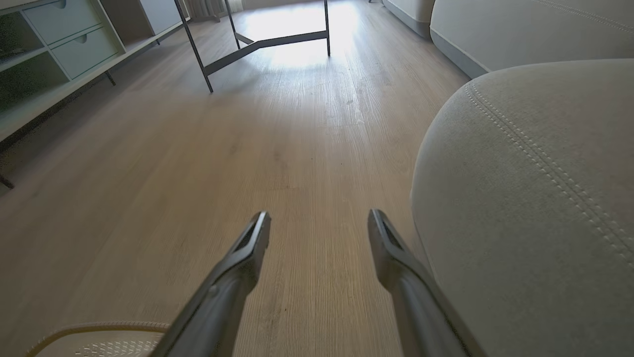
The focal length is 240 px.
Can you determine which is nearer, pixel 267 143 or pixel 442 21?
pixel 267 143

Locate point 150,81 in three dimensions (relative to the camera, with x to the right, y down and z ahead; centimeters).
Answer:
(-101.6, -58.6, 146.6)

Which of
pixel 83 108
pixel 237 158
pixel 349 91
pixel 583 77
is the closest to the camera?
pixel 583 77

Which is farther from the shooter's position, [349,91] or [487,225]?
[349,91]

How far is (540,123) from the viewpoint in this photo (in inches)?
8.12

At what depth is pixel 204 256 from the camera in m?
0.546

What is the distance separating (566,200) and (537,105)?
0.341 ft

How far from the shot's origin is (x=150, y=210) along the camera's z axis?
674 millimetres

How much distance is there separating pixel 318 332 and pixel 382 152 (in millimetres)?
495

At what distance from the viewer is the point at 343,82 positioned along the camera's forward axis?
1102 millimetres

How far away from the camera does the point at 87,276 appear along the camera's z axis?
0.547 metres

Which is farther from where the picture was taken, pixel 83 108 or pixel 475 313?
pixel 83 108

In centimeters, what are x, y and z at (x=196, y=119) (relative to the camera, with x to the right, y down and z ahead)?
(-51.0, -24.5, 103.1)

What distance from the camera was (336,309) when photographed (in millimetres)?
432

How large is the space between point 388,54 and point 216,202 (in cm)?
114.6

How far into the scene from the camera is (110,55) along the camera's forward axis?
50.90 inches

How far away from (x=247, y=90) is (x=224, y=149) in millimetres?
459

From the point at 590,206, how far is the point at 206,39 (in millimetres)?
2454

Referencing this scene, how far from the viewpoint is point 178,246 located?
22.68 inches

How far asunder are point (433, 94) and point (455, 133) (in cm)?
74.7

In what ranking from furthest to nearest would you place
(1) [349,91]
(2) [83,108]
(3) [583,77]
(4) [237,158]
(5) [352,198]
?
1. (2) [83,108]
2. (1) [349,91]
3. (4) [237,158]
4. (5) [352,198]
5. (3) [583,77]

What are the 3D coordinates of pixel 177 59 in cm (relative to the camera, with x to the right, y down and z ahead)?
(-99.6, -84.0, 171.8)

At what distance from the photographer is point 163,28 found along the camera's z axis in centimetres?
168.9
